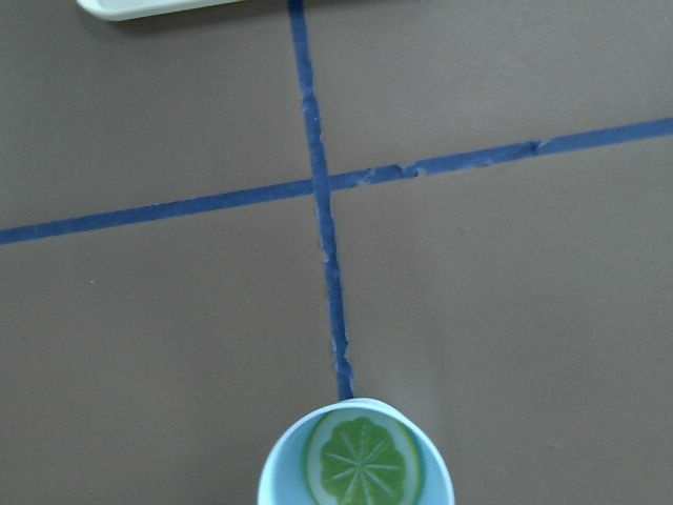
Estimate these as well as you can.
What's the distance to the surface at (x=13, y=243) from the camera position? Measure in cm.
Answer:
roughly 31.5cm
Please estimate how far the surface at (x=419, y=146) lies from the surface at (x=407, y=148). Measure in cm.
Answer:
roughly 0.7cm
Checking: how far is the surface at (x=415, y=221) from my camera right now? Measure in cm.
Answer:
roughly 28.7cm
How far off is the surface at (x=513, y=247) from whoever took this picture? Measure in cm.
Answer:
roughly 27.8cm
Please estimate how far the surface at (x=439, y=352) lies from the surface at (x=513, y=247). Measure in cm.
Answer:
roughly 7.4cm
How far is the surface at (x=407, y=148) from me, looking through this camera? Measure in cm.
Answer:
roughly 29.4cm
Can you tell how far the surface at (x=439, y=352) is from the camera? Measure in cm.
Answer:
roughly 27.5cm
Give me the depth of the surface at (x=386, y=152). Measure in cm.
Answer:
roughly 29.5cm
